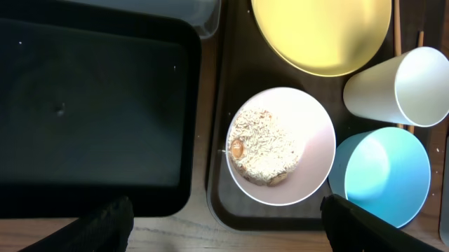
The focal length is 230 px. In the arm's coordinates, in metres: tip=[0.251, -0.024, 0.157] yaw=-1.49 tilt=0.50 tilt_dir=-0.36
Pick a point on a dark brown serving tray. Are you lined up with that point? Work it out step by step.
Dark brown serving tray: at (256, 71)
Going straight down, the gripper lands at: (193, 157)
Gap right in the picture ≈ 0.074 m
Gap up in the picture ≈ 0.098 m
Picture right, in the arm's axes = (cos(yaw), sin(yaw)) = (cos(-1.49), sin(-1.49)) = (0.081, -0.997)
Picture up, in the arm's axes = (-sin(yaw), cos(yaw)) = (0.997, 0.081)
Move = gap right · picture right + gap up · picture up = 0.074 · (0.081, -0.997) + 0.098 · (0.997, 0.081) = (0.104, -0.066) m
Target = tip + move = (0.251, -0.024) + (0.104, -0.066) = (0.355, -0.090) m
Length of the move = √(0.104² + (-0.066)²) = 0.123 m
Lined up (within 0.02 m)? 0.123 ≥ 0.02, so no
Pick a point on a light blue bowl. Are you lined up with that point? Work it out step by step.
Light blue bowl: at (379, 175)
Going straight down, the gripper lands at: (193, 157)
Gap right in the picture ≈ 0.249 m
Gap up in the picture ≈ -0.030 m
Picture right, in the arm's axes = (cos(yaw), sin(yaw)) = (cos(-1.49), sin(-1.49)) = (0.081, -0.997)
Picture up, in the arm's axes = (-sin(yaw), cos(yaw)) = (0.997, 0.081)
Move = gap right · picture right + gap up · picture up = 0.249 · (0.081, -0.997) + (-0.030) · (0.997, 0.081) = (-0.010, -0.251) m
Target = tip + move = (0.251, -0.024) + (-0.010, -0.251) = (0.241, -0.275) m
Length of the move = √((-0.010)² + (-0.251)²) = 0.251 m
Lined up (within 0.02 m)? 0.251 ≥ 0.02, so no
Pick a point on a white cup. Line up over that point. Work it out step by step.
White cup: at (415, 103)
Going straight down, the gripper lands at: (193, 157)
Gap right in the picture ≈ 0.233 m
Gap up in the picture ≈ 0.059 m
Picture right, in the arm's axes = (cos(yaw), sin(yaw)) = (cos(-1.49), sin(-1.49)) = (0.081, -0.997)
Picture up, in the arm's axes = (-sin(yaw), cos(yaw)) = (0.997, 0.081)
Move = gap right · picture right + gap up · picture up = 0.233 · (0.081, -0.997) + 0.059 · (0.997, 0.081) = (0.078, -0.228) m
Target = tip + move = (0.251, -0.024) + (0.078, -0.228) = (0.329, -0.252) m
Length of the move = √(0.078² + (-0.228)²) = 0.241 m
Already lined up (within 0.02 m)? 0.241 ≥ 0.02, so no
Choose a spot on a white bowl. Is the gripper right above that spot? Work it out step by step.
White bowl: at (299, 112)
Going straight down, the gripper lands at: (193, 157)
Gap right in the picture ≈ 0.120 m
Gap up in the picture ≈ 0.050 m
Picture right, in the arm's axes = (cos(yaw), sin(yaw)) = (cos(-1.49), sin(-1.49)) = (0.081, -0.997)
Picture up, in the arm's axes = (-sin(yaw), cos(yaw)) = (0.997, 0.081)
Move = gap right · picture right + gap up · picture up = 0.120 · (0.081, -0.997) + 0.050 · (0.997, 0.081) = (0.060, -0.116) m
Target = tip + move = (0.251, -0.024) + (0.060, -0.116) = (0.311, -0.140) m
Length of the move = √(0.060² + (-0.116)²) = 0.131 m
Lined up (within 0.02 m)? 0.131 ≥ 0.02, so no
